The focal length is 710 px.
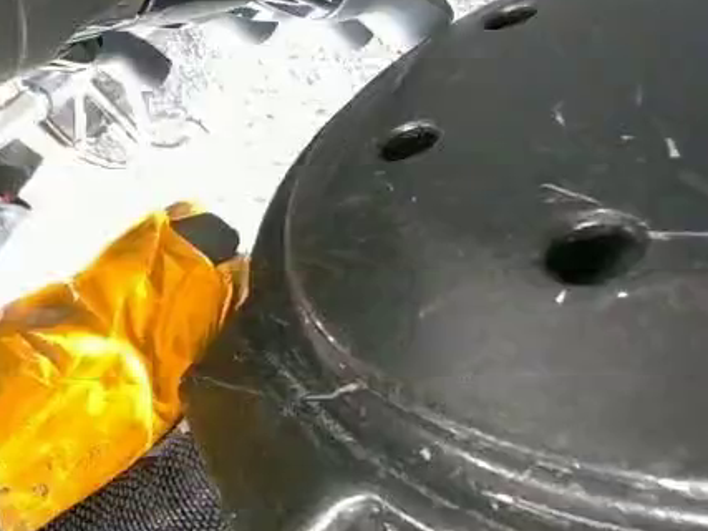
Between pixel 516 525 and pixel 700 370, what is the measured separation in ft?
0.064

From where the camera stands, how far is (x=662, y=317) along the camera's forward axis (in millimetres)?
65

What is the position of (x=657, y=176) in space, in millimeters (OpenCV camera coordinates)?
(31, -9, 76)

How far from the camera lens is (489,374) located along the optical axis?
6.8 cm

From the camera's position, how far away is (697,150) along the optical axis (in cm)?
7.7

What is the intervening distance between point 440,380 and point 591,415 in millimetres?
14

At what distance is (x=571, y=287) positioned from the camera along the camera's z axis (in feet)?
0.232

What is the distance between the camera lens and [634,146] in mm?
81

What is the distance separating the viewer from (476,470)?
0.065m

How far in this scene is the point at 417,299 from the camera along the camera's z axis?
79 mm

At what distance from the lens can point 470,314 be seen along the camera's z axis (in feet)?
0.243

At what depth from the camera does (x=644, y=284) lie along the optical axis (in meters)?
0.067

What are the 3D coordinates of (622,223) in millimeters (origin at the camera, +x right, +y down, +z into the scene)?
(26, -4, 74)

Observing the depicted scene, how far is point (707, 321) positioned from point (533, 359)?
1.4 cm

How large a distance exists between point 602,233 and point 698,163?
0.039 feet

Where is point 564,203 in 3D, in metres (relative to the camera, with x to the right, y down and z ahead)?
(0.022, -0.007, 0.079)
